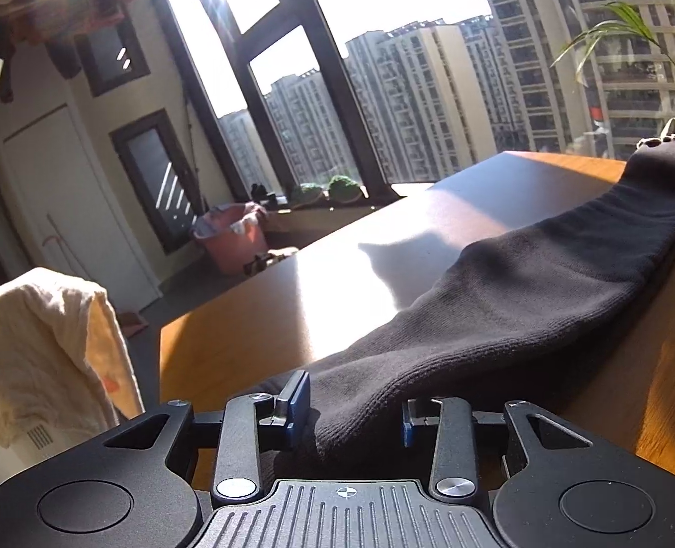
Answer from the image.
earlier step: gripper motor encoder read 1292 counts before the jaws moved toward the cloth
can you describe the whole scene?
a black gripper reaches toward dark cloth draped along a wooden table. a pinkish bin stands on the floor beyond it, and a cream cloth hangs at the left. tall apartment buildings are visible through the windows.
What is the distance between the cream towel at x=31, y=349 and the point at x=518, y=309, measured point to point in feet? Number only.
1.3
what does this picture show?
a two-jawed gripper is at a piece of dark fabric lying across a wooden table in a sunny room.
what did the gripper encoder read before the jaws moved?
1292 counts
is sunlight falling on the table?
yes, there's a bright patch
